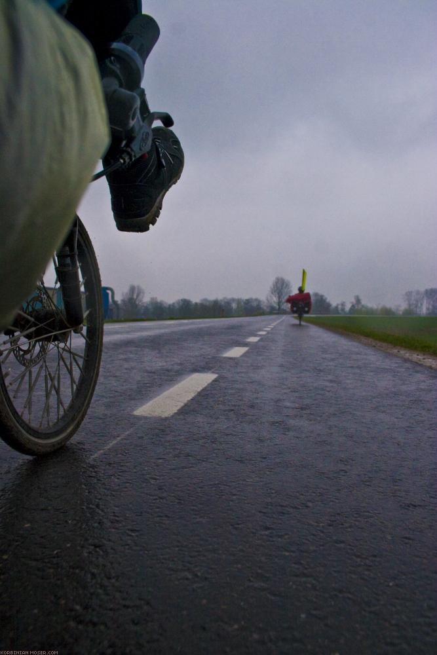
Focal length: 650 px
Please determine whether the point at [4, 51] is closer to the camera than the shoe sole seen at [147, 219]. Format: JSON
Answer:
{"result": true}
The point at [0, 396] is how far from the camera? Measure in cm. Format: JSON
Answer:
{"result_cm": 87.4}
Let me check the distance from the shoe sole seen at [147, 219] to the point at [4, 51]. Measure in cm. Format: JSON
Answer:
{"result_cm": 70.7}
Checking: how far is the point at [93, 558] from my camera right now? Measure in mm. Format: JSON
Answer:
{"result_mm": 719}
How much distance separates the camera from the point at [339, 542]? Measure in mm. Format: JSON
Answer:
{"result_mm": 757}
